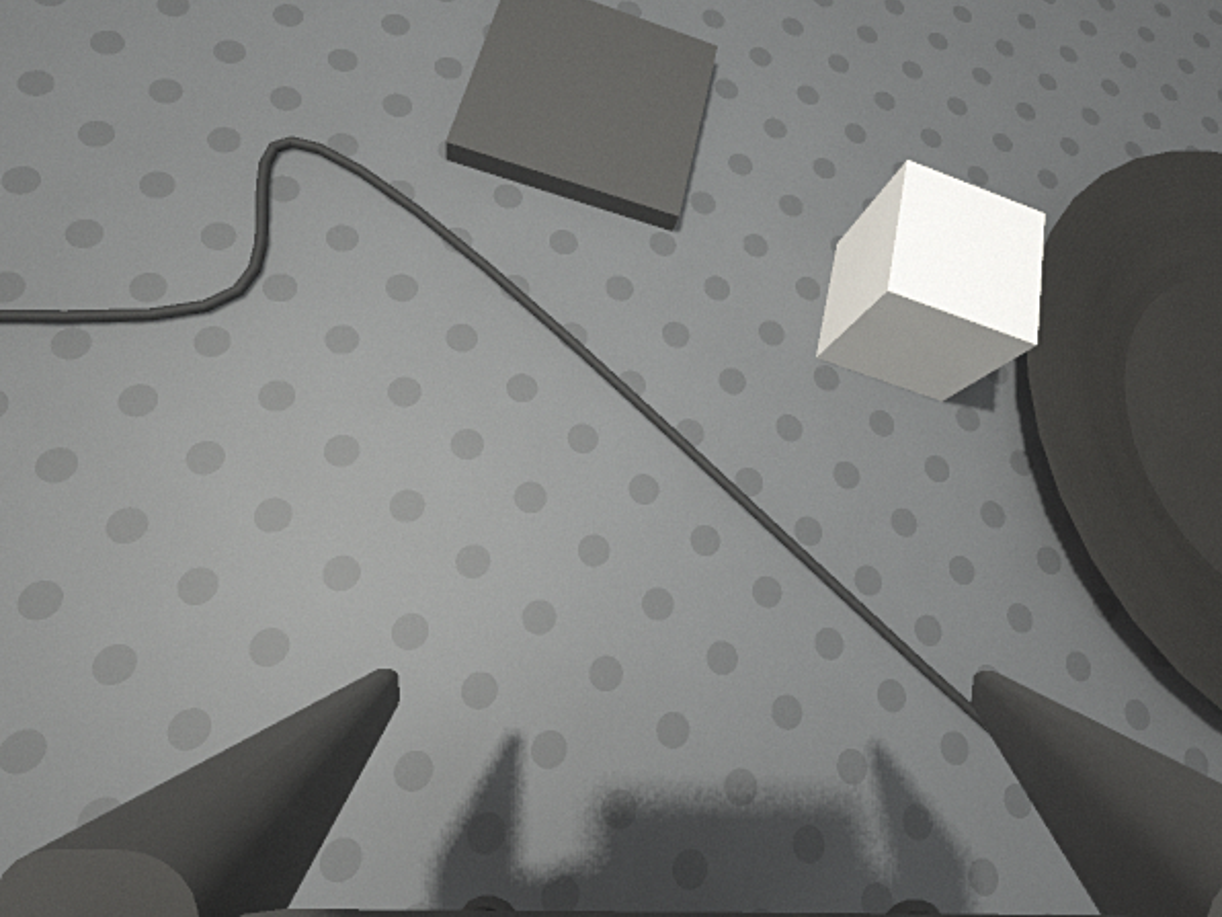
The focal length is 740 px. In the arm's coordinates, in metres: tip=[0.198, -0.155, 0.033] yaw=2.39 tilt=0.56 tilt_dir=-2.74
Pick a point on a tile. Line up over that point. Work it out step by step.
Tile: at (585, 103)
Spot straight below the gripper: (586, 684)
Error right in the image ≈ -0.008 m
Error up in the image ≈ 0.196 m
Image right, in the arm's axes = (cos(yaw), sin(yaw)) = (cos(2.39), sin(2.39)) = (-0.731, 0.683)
Image up, in the arm's axes = (-sin(yaw), cos(yaw)) = (-0.683, -0.731)
Move = error right · image right + error up · image up = -0.008 · (-0.731, 0.683) + 0.196 · (-0.683, -0.731) = (-0.128, -0.149) m
Target = tip + move = (0.198, -0.155) + (-0.128, -0.149) = (0.070, -0.304) m
Distance to move = √((-0.128)² + (-0.149)²) = 0.196 m
Lined up to begin with (within 0.02 m)? 0.196 ≥ 0.02, so no
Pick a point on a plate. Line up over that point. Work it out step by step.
Plate: at (1192, 417)
Spot straight below the gripper: (586, 684)
Error right in the image ≈ 0.236 m
Error up in the image ≈ 0.099 m
Image right, in the arm's axes = (cos(yaw), sin(yaw)) = (cos(2.39), sin(2.39)) = (-0.731, 0.683)
Image up, in the arm's axes = (-sin(yaw), cos(yaw)) = (-0.683, -0.731)
Move = error right · image right + error up · image up = 0.236 · (-0.731, 0.683) + 0.099 · (-0.683, -0.731) = (-0.240, 0.089) m
Target = tip + move = (0.198, -0.155) + (-0.240, 0.089) = (-0.042, -0.066) m
Distance to move = √((-0.240)² + 0.089²) = 0.256 m
Lined up to begin with (within 0.02 m)? 0.256 ≥ 0.02, so no
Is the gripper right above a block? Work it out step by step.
Block: at (933, 284)
Spot straight below the gripper: (586, 684)
Error right in the image ≈ 0.094 m
Error up in the image ≈ 0.114 m
Image right, in the arm's axes = (cos(yaw), sin(yaw)) = (cos(2.39), sin(2.39)) = (-0.731, 0.683)
Image up, in the arm's axes = (-sin(yaw), cos(yaw)) = (-0.683, -0.731)
Move = error right · image right + error up · image up = 0.094 · (-0.731, 0.683) + 0.114 · (-0.683, -0.731) = (-0.147, -0.019) m
Target = tip + move = (0.198, -0.155) + (-0.147, -0.019) = (0.051, -0.174) m
Distance to move = √((-0.147)² + (-0.019)²) = 0.148 m
Lined up (within 0.02 m)? 0.148 ≥ 0.02, so no
